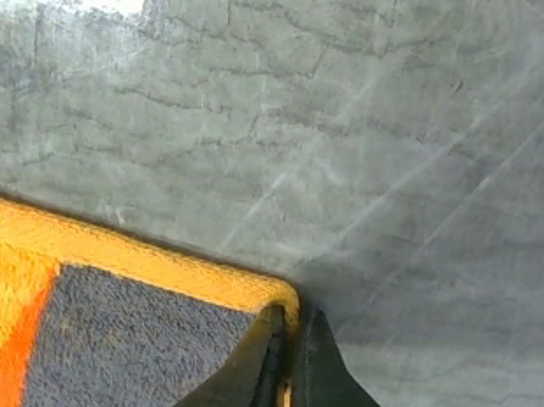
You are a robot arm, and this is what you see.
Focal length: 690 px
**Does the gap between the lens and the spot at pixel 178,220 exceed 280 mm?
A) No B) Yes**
A

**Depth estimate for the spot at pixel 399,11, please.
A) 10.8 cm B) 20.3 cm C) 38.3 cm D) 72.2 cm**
A

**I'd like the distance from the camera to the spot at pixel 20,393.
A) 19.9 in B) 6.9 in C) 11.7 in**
B

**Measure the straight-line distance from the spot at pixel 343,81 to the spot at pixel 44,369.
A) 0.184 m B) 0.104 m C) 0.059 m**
B

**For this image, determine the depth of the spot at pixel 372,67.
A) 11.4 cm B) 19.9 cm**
A

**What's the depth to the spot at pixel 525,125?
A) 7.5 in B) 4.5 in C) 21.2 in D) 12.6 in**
B

